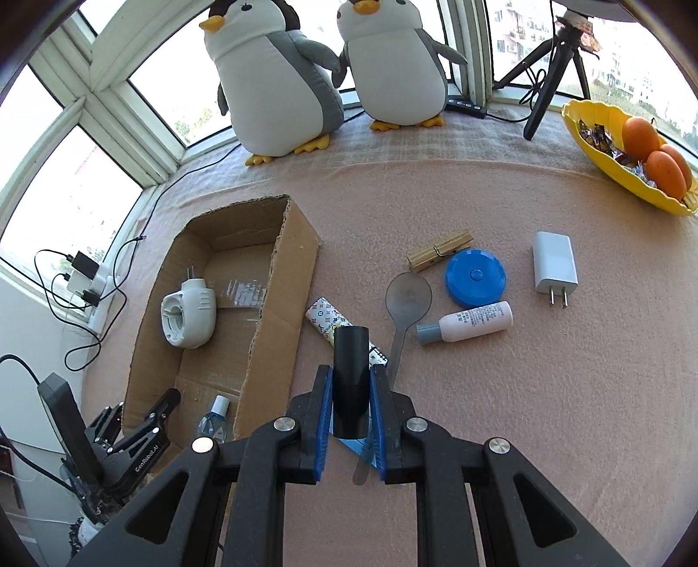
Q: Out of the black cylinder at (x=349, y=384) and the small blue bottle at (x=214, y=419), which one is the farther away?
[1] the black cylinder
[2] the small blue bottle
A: [2] the small blue bottle
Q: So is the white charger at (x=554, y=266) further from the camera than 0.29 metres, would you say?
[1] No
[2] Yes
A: [1] No
